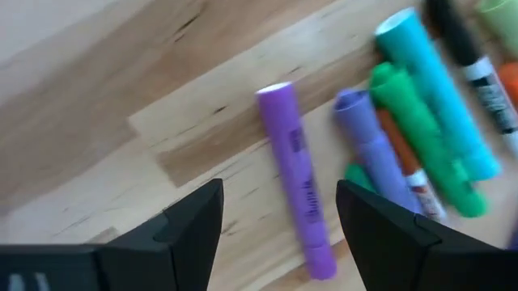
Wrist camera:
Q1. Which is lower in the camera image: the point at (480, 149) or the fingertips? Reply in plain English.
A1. In the camera image, the fingertips appear lower than the point at (480, 149).

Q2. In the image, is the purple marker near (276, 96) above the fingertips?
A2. Yes.

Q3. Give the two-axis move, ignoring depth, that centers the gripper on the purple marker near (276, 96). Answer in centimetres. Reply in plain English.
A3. 0.3 cm left and 3.6 cm up in the end effector's frame.

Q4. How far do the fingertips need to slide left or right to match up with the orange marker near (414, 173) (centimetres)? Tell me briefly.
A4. 8.6 cm right or so.

